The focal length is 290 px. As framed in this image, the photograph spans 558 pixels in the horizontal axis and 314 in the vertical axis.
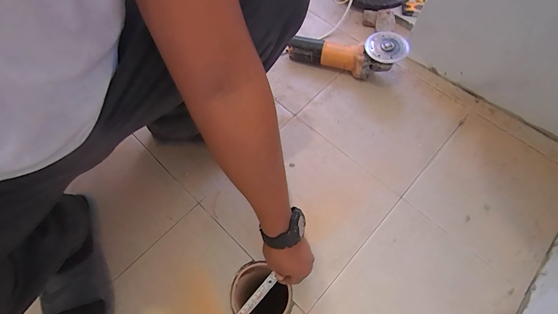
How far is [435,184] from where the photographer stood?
611 millimetres

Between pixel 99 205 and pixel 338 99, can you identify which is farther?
pixel 338 99

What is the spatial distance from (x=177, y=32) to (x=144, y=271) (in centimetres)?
47.6

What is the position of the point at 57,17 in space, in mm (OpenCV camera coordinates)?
(-161, -101, 210)

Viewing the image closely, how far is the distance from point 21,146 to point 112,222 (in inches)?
15.68

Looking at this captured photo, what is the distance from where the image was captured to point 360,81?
727 millimetres

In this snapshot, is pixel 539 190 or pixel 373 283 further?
pixel 539 190

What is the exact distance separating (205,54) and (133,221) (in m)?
0.467

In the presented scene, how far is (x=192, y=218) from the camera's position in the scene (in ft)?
1.949

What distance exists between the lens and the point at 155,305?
20.55 inches

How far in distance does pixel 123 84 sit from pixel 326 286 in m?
0.458

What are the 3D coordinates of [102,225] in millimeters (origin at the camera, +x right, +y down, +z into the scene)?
(-356, 138, 585)

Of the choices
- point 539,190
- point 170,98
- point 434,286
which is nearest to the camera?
point 170,98

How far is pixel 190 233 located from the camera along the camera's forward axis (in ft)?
1.909

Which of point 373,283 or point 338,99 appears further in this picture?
point 338,99

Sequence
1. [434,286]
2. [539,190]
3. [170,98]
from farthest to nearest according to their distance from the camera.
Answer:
[539,190]
[434,286]
[170,98]

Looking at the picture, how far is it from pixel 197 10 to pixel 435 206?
0.567 meters

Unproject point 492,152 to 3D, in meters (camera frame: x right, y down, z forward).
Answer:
(0.471, -0.011, 0.639)

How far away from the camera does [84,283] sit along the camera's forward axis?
49.3cm

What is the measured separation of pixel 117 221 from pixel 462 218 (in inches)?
27.41

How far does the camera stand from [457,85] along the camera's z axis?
2.352ft

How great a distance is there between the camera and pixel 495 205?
0.578 m

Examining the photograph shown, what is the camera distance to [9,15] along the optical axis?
183 millimetres
